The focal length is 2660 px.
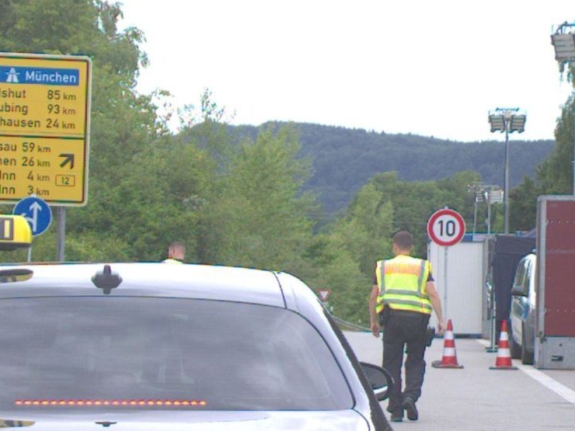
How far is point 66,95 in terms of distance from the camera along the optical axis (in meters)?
52.0

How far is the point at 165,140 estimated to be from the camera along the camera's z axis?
211ft

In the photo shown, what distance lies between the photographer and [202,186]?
6381 cm

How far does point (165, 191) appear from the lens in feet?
200

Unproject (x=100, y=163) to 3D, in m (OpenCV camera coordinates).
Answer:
(-3.65, -1.01, 52.02)

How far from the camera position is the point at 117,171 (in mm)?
51912

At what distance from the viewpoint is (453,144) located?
137 feet

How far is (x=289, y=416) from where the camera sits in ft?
20.9

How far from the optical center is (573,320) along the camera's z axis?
41.3 meters

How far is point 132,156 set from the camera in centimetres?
6168
